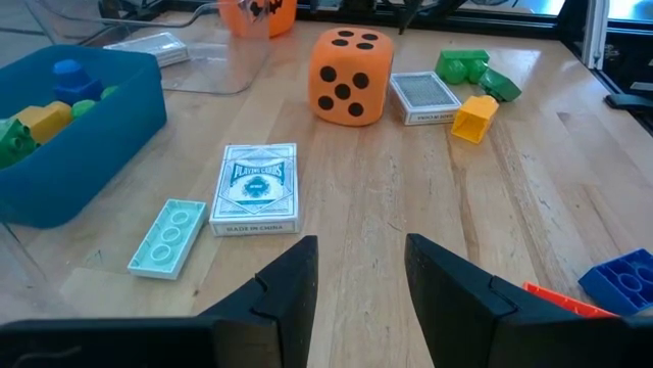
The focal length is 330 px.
As seen in the photo, from the teal card pack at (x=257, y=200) the gripper is off to the right.
The teal card pack is the target; the vertical direction the orange dotted foam-looking die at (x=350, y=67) needs to travel in the image is down.
